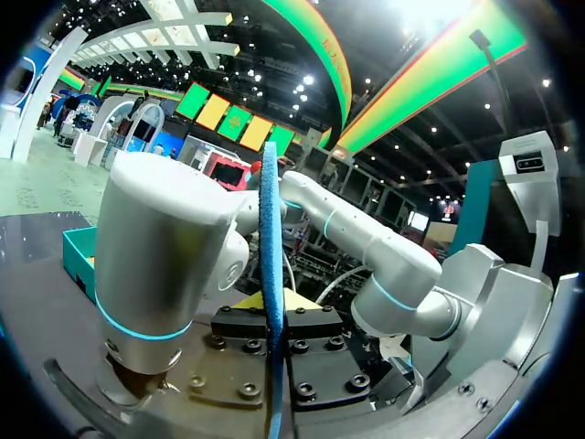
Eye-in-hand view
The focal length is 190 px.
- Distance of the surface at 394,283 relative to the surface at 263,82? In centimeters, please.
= 704.3
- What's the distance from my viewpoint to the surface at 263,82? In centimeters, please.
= 539.8
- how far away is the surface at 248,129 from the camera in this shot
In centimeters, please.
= 666.1
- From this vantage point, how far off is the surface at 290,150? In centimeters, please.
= 697.9
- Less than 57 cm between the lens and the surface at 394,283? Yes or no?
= Yes
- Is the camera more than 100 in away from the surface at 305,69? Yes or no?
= Yes
